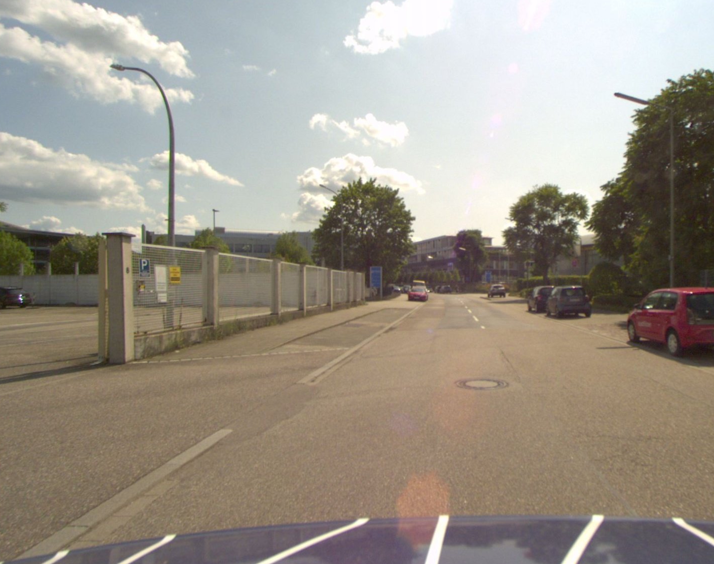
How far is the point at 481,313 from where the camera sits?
25.6 m

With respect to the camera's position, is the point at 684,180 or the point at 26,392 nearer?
the point at 26,392

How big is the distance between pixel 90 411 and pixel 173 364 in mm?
3541

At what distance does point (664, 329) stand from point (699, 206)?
11948 millimetres

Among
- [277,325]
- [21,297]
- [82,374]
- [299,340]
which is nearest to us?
[82,374]

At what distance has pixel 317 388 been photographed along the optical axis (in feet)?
26.4

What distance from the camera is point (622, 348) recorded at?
1091 centimetres

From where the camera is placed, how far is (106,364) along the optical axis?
1013cm

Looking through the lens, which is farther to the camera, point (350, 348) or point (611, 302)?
point (611, 302)

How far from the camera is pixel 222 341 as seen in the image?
522 inches

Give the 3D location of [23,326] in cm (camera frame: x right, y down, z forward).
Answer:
(-1446, 202, 2378)

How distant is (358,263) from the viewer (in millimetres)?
48017

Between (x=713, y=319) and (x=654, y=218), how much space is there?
13.4 m

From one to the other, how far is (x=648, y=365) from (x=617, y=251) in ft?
74.9

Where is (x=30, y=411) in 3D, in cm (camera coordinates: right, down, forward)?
(-424, 176, 710)

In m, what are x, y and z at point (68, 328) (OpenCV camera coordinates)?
(-11.32, 1.95, 21.27)

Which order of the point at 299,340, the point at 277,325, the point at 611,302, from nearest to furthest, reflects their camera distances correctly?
the point at 299,340 → the point at 277,325 → the point at 611,302

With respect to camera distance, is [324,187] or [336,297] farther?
[324,187]

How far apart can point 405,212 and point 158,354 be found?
40099 mm

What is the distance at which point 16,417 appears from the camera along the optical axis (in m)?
6.75

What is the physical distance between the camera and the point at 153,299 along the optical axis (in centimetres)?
1086

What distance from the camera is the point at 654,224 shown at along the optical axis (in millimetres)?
20380

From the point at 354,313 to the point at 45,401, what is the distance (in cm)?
1776
